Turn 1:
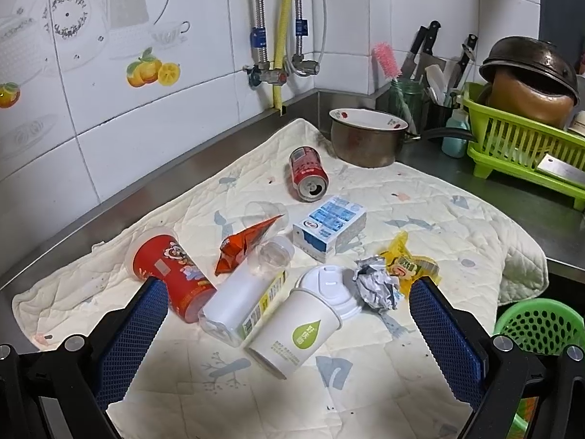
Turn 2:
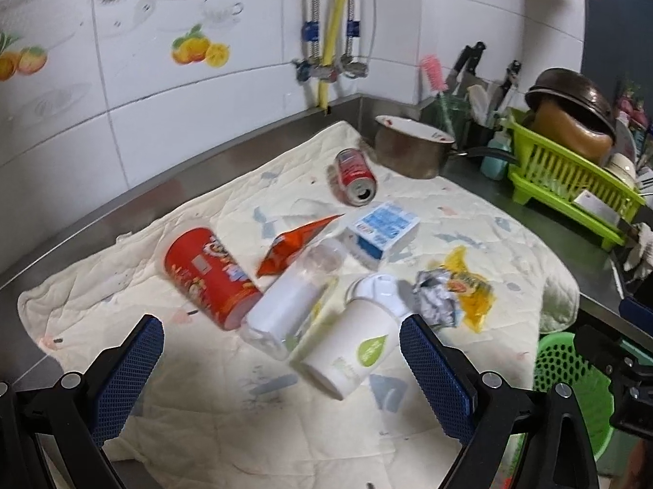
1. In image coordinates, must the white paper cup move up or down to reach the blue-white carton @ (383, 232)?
up
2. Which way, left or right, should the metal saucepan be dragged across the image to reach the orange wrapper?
left
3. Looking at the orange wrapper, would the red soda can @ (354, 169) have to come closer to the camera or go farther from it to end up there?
closer
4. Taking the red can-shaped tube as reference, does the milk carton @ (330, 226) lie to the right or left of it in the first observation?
right
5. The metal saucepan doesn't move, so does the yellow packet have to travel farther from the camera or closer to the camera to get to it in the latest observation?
farther
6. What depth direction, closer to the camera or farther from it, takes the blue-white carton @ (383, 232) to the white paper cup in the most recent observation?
closer
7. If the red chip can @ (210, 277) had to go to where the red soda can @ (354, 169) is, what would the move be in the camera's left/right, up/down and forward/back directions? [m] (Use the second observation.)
0.195 to the right / 0.153 up / 0.183 forward
